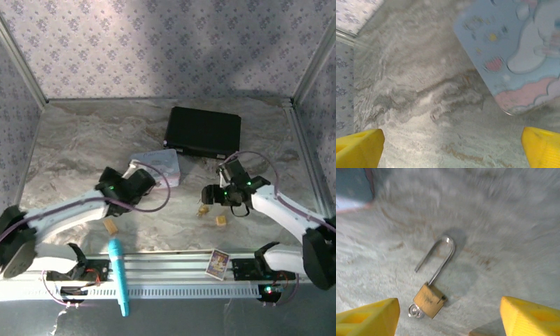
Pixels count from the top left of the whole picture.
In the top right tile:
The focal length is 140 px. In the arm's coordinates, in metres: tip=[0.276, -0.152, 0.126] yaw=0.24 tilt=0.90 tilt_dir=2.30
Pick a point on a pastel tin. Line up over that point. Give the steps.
Pastel tin: pixel (518, 52)
Going straight down, the gripper lands at: (492, 130)
Offset right in the picture: about 0.047 m
Offset up in the picture: about 0.067 m
Picture right, in the arm's axes = (cos(yaw), sin(yaw)) = (cos(0.24), sin(0.24)) = (0.971, 0.238)
Picture up, in the arm's axes = (-sin(yaw), cos(yaw)) = (-0.238, 0.971)
Move = offset right * picture right + offset up * picture up = 0.047 * (0.971, 0.238) + 0.067 * (-0.238, 0.971) = (0.030, 0.076) m
Goal = tip + move = (0.276, -0.152) + (0.030, 0.076) = (0.306, -0.076) m
Distance to move = sqrt(0.030^2 + 0.076^2) = 0.082 m
Lined up before the move (within 0.02 m)? 0.082 >= 0.02, so no
